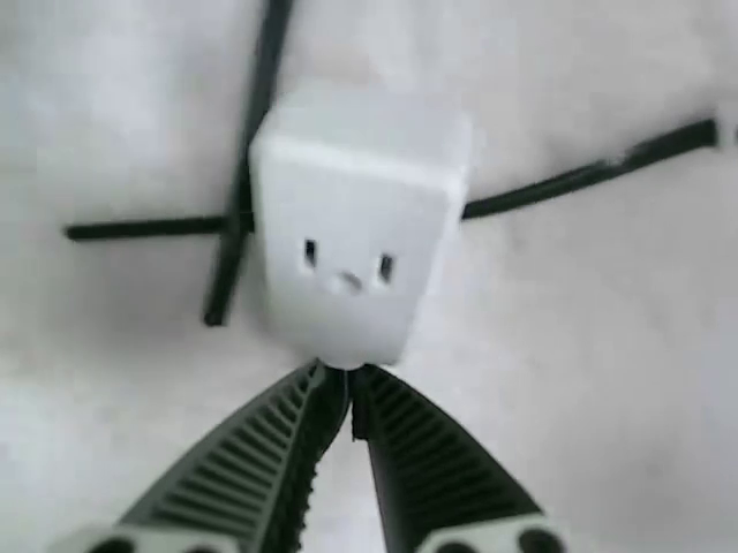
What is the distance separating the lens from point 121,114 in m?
0.103

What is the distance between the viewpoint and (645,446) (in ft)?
0.470

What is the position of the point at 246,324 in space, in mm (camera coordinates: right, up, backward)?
(-30, -11, -126)

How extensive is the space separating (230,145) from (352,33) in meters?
0.032

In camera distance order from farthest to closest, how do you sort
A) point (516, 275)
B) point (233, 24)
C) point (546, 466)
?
1. point (546, 466)
2. point (516, 275)
3. point (233, 24)

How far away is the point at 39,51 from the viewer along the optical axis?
9.7cm

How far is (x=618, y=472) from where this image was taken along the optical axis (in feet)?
0.485

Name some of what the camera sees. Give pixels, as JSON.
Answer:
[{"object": "white outlet socket block", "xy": [353, 229]}]

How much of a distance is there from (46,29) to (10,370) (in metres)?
0.085

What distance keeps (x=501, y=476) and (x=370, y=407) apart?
0.098 feet

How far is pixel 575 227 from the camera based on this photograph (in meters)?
0.113

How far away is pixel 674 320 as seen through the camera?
0.408 feet

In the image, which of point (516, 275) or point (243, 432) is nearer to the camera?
point (243, 432)

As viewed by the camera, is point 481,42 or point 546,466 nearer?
point 481,42

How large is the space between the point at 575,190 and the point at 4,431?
0.521 ft

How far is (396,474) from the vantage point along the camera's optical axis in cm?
9.3

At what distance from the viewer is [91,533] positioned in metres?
0.073

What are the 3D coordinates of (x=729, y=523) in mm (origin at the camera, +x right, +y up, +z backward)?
(110, -76, -158)
